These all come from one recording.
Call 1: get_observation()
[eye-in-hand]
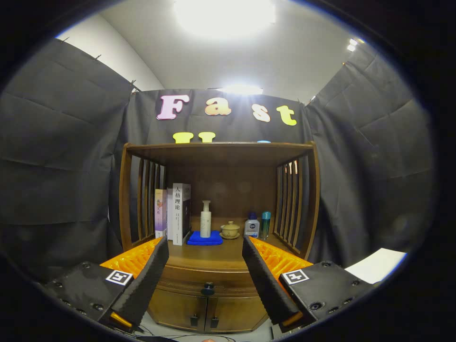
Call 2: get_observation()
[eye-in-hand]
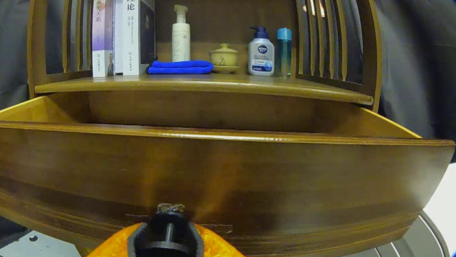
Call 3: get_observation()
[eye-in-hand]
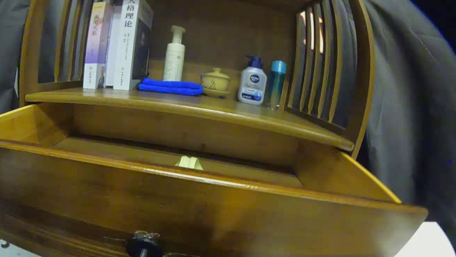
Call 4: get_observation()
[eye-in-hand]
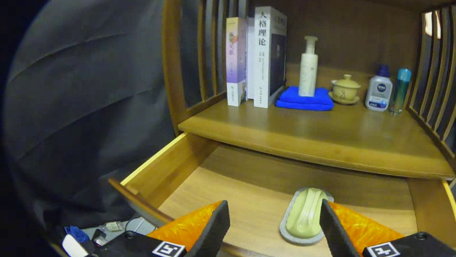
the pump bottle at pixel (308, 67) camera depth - 41 cm.
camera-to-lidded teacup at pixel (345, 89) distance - 38 cm.
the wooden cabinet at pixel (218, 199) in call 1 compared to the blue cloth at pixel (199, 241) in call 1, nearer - The blue cloth.
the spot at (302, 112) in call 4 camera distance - 39 cm.
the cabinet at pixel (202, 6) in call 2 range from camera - 54 cm.
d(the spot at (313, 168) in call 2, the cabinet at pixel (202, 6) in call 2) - 59 cm.
